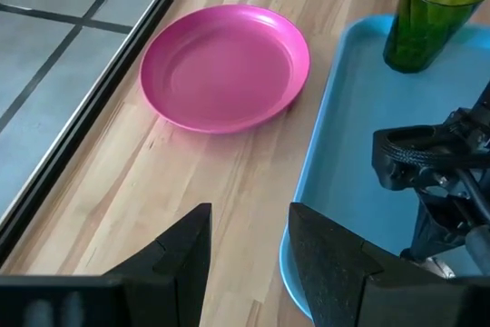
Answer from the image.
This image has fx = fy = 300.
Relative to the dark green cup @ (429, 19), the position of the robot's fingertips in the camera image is lower.
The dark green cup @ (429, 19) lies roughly 15.0 inches from the fingertips.
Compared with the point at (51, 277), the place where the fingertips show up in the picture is higher.
